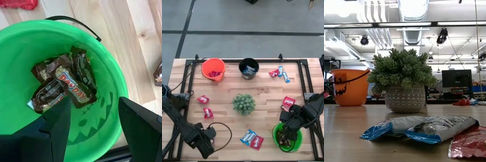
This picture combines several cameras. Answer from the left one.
Operator: the depth at the surface at (x=33, y=23)? Reply in plain English.
Robot: Approximately 12.9 cm.
Operator: Estimate the camera's range to the surface at (x=115, y=119). Reply in plain English.
Robot: Roughly 16.0 cm.
Operator: Report the depth value at the surface at (x=32, y=106). Reply in plain English.
Robot: Roughly 23.1 cm.
Operator: how far past the surface at (x=17, y=110) is the surface at (x=124, y=73), depth-wise
Reply in plain English.
Robot: My estimate is 5.3 cm.
Operator: What's the depth to the surface at (x=72, y=146)? Reply in plain English.
Robot: The camera is 19.4 cm from the surface at (x=72, y=146).
Operator: How far does the camera sit from the surface at (x=37, y=76)? Reply in plain English.
Robot: Roughly 25.4 cm.
Operator: what's the real distance the surface at (x=17, y=110) to the surface at (x=32, y=106)
Reply in plain English.
Robot: Best guess: 2.4 cm.
